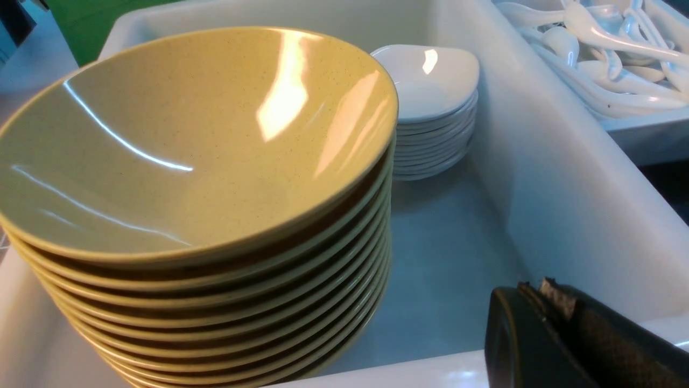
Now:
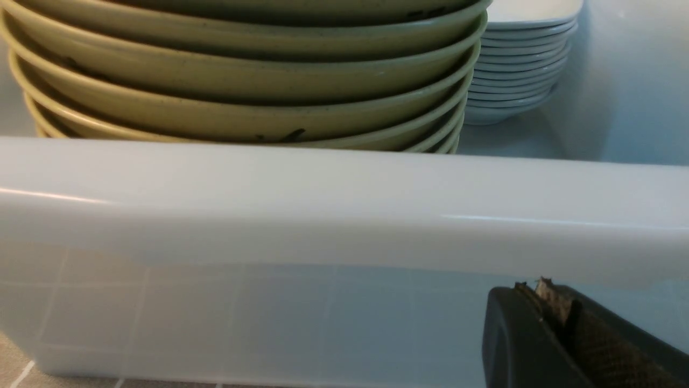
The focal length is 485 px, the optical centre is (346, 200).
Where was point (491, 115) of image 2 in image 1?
[424, 177]
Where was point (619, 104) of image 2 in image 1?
[518, 164]
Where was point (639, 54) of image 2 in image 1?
[524, 129]
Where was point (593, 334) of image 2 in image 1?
on the gripper
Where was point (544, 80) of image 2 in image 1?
[460, 142]
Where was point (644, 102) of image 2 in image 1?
[532, 169]
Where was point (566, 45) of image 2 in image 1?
[471, 113]
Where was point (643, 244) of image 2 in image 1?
out of view
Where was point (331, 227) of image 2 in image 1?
out of view
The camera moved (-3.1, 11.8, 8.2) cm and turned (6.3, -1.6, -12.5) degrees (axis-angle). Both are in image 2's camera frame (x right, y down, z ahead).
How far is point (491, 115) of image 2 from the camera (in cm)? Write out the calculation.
Match in image 1: (424, 177)
Lens distortion: small
With the camera's turn undone = (424, 177) rotated by (-6.3, 1.6, 12.5) degrees = (435, 249)
Disparity in y = 249 - 115 = 134 px
Pixels from centre = 249 - 200 = 49 px
Depth = (focal length * move down - pixels from centre * move ahead) / disparity = (485 * 11.8 - 49 * 8.2) / 134 = (5723 - 401.8) / 134 = 5321.2 / 134 = 39.7 cm
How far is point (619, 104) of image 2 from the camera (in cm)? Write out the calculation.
Match in image 1: (518, 164)
Lens distortion: small
With the camera's turn undone = (518, 164) rotated by (-6.3, 1.6, 12.5) degrees = (532, 257)
Disparity in y = 257 - 104 = 153 px
Pixels from centre = 257 - 200 = 57 px
Depth = (focal length * move down - pixels from centre * move ahead) / disparity = (485 * 11.8 - 57 * 8.2) / 153 = (5723 - 467.4) / 153 = 5255.6 / 153 = 34.4 cm
